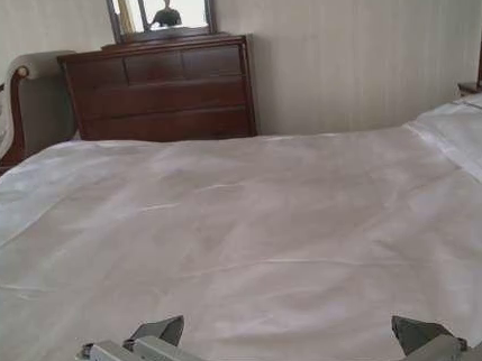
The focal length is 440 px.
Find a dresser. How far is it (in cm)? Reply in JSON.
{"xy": [181, 89], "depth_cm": 272.1}
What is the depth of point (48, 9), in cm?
300.1
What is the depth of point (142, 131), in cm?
283.3
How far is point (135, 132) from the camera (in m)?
2.836
